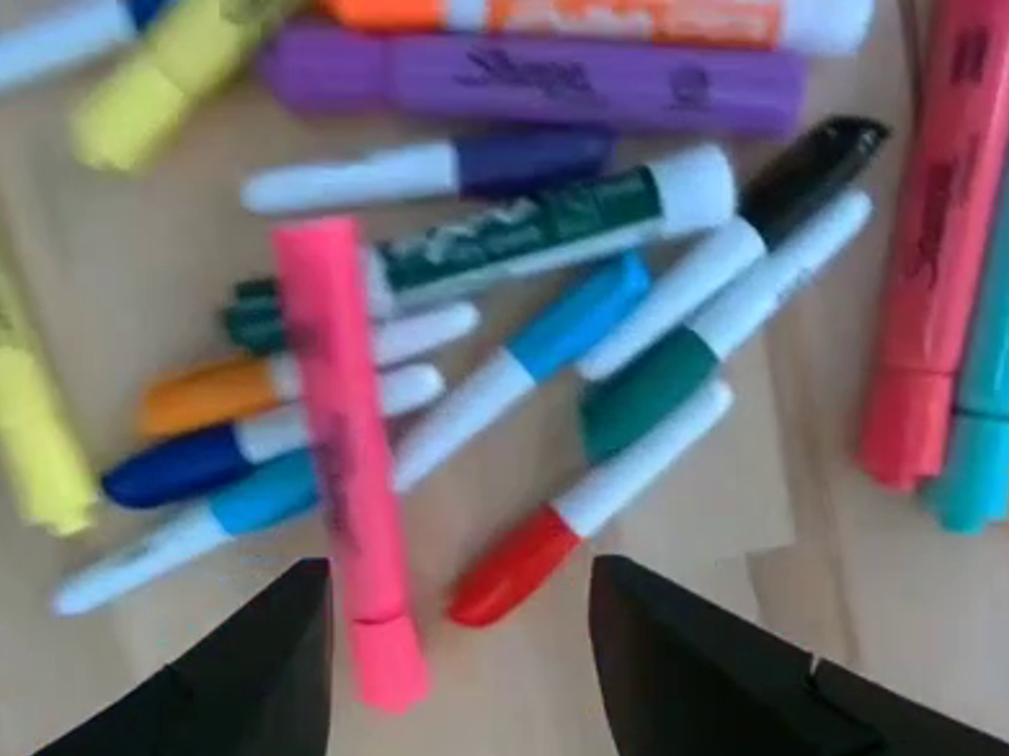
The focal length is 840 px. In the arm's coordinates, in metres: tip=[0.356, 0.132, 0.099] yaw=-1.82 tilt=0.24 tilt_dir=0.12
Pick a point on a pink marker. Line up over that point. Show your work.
Pink marker: pixel (349, 465)
Spot straight below the gripper: (479, 475)
Offset right in the image ≈ -0.029 m
Offset up in the image ≈ 0.006 m
Image right, in the arm's axes = (cos(yaw), sin(yaw)) = (cos(-1.82), sin(-1.82)) = (-0.247, -0.969)
Image up, in the arm's axes = (-sin(yaw), cos(yaw)) = (0.969, -0.247)
Move = offset right × image right + offset up × image up = -0.029 × (-0.247, -0.969) + 0.006 × (0.969, -0.247) = (0.013, 0.027) m
Goal = tip + move = (0.356, 0.132) + (0.013, 0.027) = (0.369, 0.159) m
Length of the move = √(0.013² + 0.027²) = 0.030 m
Already lined up (within 0.02 m)? 0.030 ≥ 0.02, so no
